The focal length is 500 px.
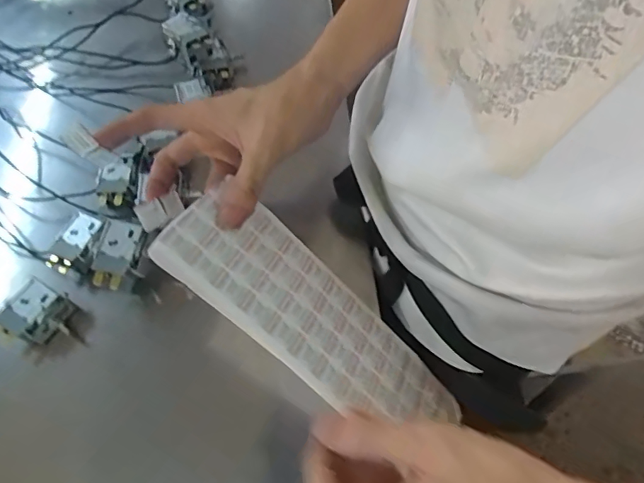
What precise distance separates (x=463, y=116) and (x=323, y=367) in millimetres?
192

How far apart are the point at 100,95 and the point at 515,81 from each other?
18.10 inches

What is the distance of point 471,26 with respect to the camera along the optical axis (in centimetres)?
24.9

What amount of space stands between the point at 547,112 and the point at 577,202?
45 millimetres

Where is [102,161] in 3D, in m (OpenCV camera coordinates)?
(-0.163, -0.059, 0.372)

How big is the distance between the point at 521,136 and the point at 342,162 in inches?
12.36

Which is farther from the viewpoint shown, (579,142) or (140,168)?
(140,168)

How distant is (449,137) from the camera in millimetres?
293

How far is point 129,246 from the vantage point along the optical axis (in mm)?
401

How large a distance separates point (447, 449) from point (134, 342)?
0.281 meters

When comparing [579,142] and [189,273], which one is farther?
[189,273]

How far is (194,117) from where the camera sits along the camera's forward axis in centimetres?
35.9

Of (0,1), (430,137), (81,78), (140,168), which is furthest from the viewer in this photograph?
(0,1)

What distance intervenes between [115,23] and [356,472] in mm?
523

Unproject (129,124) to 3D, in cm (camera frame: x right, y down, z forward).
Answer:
(-14.1, -8.6, 36.8)

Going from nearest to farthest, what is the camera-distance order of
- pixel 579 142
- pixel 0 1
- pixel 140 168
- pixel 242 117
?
pixel 579 142, pixel 242 117, pixel 140 168, pixel 0 1

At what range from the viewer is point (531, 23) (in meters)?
0.210

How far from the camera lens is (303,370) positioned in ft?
1.121

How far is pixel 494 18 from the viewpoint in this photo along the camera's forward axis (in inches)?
9.10

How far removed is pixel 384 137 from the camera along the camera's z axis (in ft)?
1.249

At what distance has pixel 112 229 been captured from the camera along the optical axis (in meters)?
0.405

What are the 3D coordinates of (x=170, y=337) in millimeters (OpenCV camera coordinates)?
(-139, 88, 462)

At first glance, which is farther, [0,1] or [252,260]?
[0,1]
